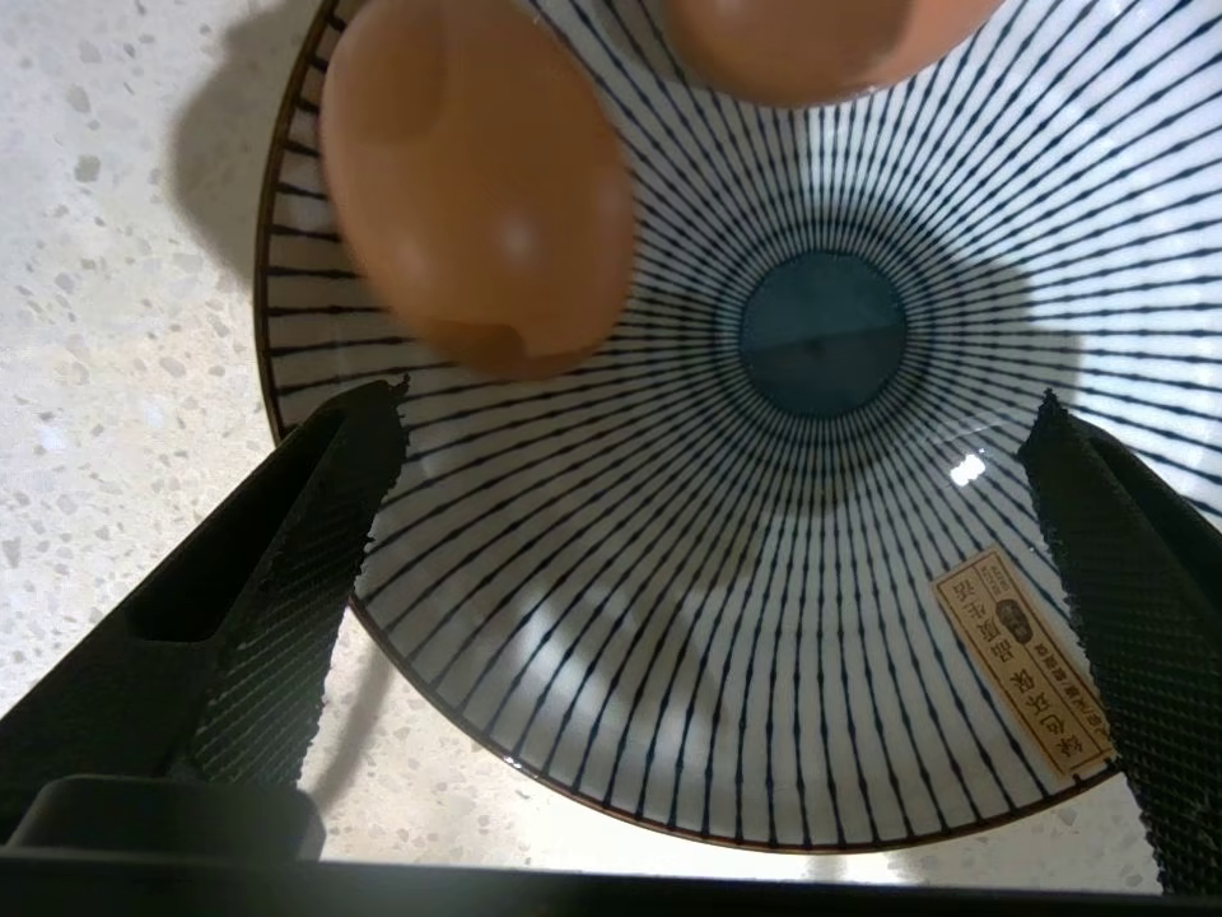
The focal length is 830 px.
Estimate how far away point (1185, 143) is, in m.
0.132
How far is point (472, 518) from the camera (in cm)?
15.1
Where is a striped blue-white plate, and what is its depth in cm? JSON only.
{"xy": [1110, 218], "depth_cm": 14.1}
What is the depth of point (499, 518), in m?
0.153
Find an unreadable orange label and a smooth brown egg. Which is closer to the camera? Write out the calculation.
Unreadable orange label: pixel (985, 603), depth ≈ 15.5 cm
Smooth brown egg: pixel (788, 52), depth ≈ 11.1 cm
Depths: 11.1 < 15.5
Closer to the camera: smooth brown egg
